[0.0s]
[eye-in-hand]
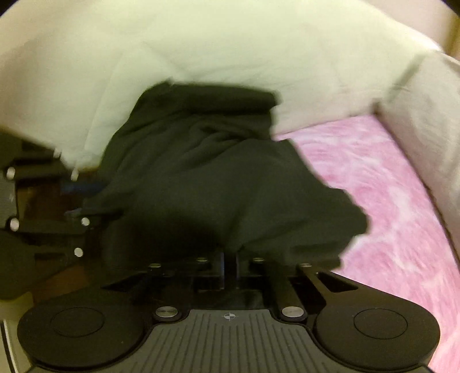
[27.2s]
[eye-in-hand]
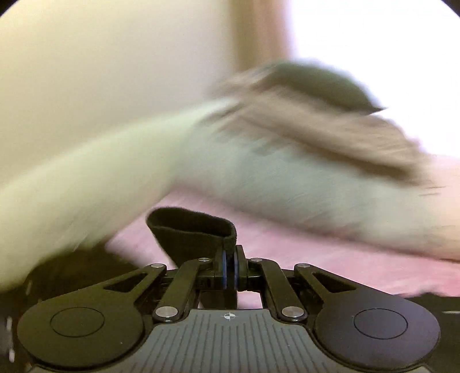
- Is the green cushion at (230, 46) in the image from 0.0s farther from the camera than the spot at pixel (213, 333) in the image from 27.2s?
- Yes
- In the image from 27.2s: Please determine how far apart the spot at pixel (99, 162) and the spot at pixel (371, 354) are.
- About 64.8 cm
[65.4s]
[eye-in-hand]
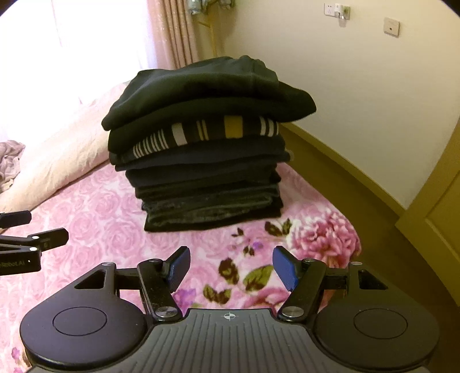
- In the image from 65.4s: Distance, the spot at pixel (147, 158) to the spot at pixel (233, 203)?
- About 19.5 cm
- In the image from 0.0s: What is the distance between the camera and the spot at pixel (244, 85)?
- About 27.6 cm
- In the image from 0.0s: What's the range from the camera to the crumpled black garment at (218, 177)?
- About 20.3 cm
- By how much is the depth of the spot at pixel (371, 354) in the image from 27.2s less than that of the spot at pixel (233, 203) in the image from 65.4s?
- 40.7 cm
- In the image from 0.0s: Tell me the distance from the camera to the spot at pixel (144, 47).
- About 19.3 cm
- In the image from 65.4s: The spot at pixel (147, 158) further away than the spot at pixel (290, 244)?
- No
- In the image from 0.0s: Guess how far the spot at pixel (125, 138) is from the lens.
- About 22.3 cm
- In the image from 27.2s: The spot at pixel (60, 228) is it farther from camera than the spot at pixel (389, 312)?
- Yes
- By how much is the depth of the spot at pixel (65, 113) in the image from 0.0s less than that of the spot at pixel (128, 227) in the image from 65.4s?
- 31.4 cm
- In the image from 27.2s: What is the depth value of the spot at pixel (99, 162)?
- About 51.5 cm
